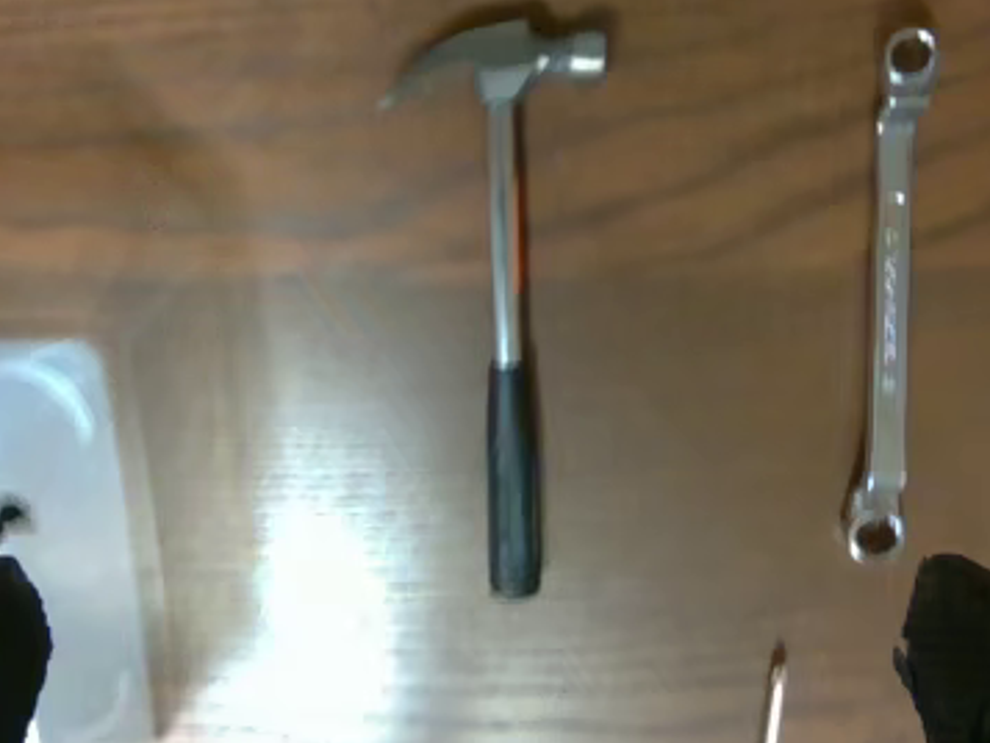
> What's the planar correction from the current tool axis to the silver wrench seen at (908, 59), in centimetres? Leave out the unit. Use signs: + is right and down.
(12.7, -2.7)
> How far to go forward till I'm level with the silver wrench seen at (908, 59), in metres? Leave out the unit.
0.195
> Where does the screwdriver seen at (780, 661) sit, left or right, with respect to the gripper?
right
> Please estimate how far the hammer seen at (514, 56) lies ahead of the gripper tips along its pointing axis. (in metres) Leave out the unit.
0.190
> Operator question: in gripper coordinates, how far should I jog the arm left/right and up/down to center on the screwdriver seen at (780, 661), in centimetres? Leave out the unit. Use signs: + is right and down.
(10.7, 16.8)
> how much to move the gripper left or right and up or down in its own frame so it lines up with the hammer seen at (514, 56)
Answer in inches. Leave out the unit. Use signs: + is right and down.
(0.5, -1.1)
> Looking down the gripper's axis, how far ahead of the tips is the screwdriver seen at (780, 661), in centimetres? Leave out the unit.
15.7
